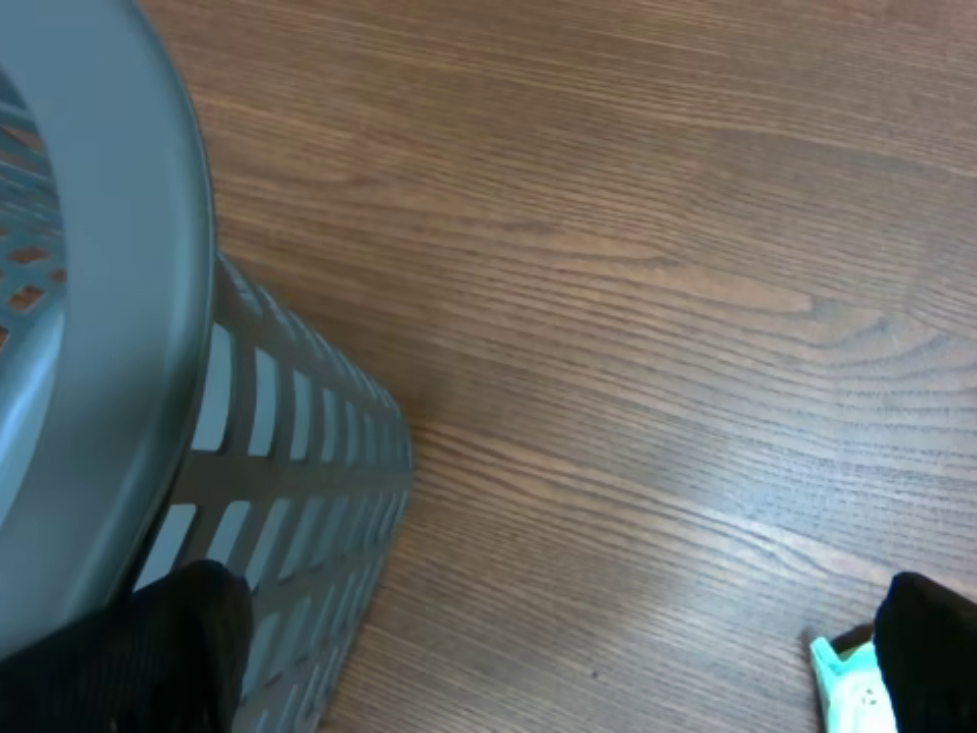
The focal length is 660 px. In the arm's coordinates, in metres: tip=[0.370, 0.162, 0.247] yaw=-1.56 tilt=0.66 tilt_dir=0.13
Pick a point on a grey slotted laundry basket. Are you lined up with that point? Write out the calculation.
Grey slotted laundry basket: at (151, 430)
Going straight down, the gripper lands at: (599, 531)
Offset right in the picture: about -0.049 m
Offset up in the picture: about 0.022 m
Picture right, in the arm's axes = (cos(yaw), sin(yaw)) = (cos(-1.56), sin(-1.56)) = (0.011, -1.000)
Picture up, in the arm's axes = (-sin(yaw), cos(yaw)) = (1.000, 0.011)
Move = offset right * picture right + offset up * picture up = -0.049 * (0.011, -1.000) + 0.022 * (1.000, 0.011) = (0.021, 0.049) m
Goal = tip + move = (0.370, 0.162) + (0.021, 0.049) = (0.391, 0.211) m
Distance to move = sqrt(0.021^2 + 0.049^2) = 0.053 m
Lined up (within 0.02 m)? 0.053 >= 0.02, so no
